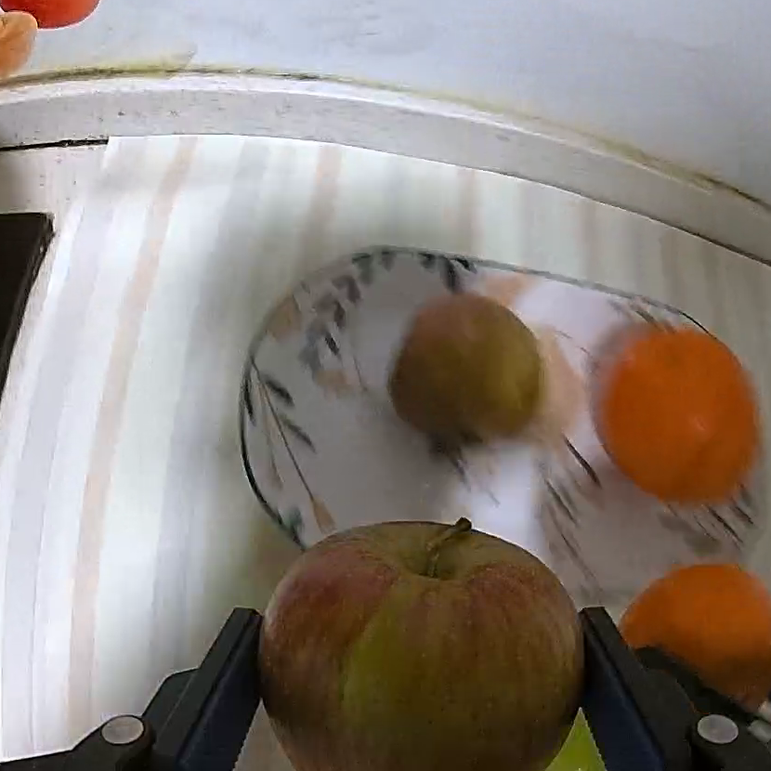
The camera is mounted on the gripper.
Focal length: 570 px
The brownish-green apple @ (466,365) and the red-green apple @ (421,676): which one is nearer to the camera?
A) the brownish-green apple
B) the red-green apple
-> B) the red-green apple
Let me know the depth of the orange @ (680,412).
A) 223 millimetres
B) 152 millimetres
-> A) 223 millimetres
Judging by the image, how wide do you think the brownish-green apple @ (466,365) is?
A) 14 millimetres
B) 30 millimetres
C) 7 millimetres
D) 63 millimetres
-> D) 63 millimetres
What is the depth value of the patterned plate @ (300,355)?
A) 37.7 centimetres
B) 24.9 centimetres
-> B) 24.9 centimetres
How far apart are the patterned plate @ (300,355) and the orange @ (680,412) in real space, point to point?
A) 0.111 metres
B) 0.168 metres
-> B) 0.168 metres
